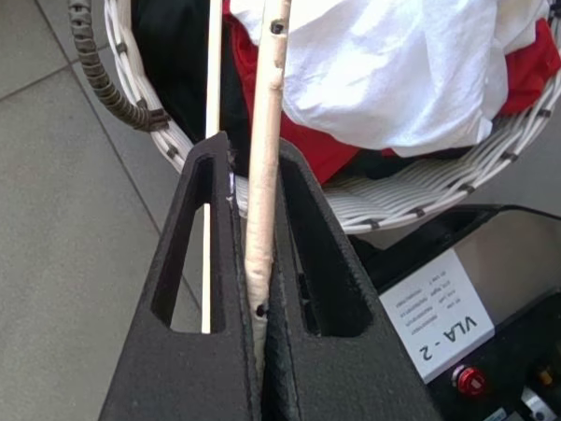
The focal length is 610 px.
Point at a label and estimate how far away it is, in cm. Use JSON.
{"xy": [434, 307], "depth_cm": 54.6}
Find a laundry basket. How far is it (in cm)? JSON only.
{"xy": [376, 204], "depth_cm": 47.8}
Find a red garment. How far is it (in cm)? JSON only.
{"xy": [534, 62], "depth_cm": 44.2}
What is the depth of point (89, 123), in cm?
72.9
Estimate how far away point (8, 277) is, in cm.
71.4
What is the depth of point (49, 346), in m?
0.725
